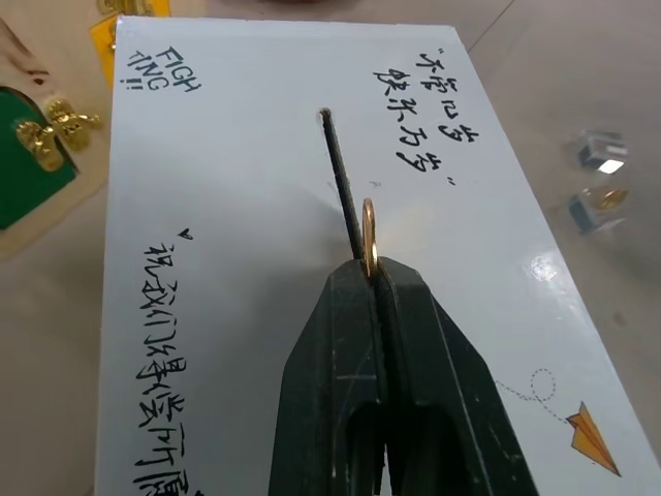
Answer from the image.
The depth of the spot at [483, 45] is 39.1 cm.
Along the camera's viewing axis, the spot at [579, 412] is 9.8 cm out.
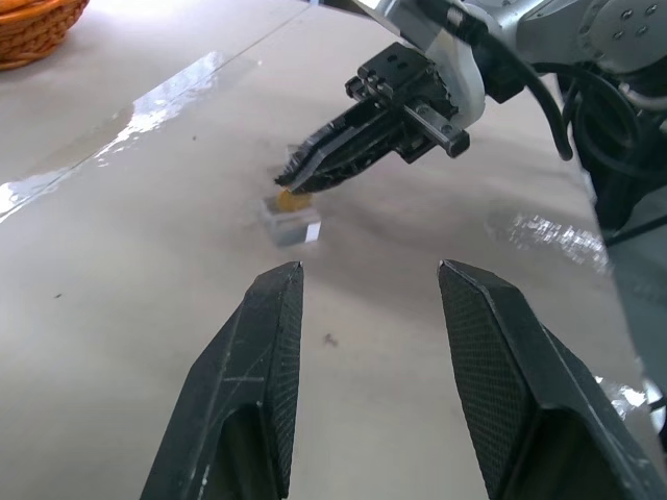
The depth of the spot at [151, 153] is 30.1 cm.
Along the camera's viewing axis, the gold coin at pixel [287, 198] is 24.6 cm out.
